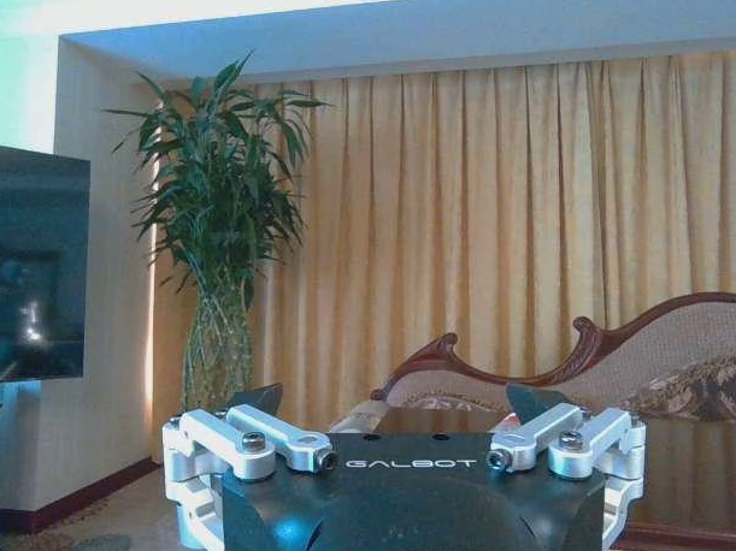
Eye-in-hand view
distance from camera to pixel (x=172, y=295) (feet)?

Roughly 9.3 ft.

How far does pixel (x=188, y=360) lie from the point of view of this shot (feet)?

Roughly 6.7 ft.

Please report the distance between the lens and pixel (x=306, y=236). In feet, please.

Roughly 9.0 ft.

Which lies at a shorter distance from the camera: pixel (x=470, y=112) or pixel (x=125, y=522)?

Pixel (x=125, y=522).

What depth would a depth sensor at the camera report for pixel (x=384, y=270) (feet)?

Roughly 8.8 ft.

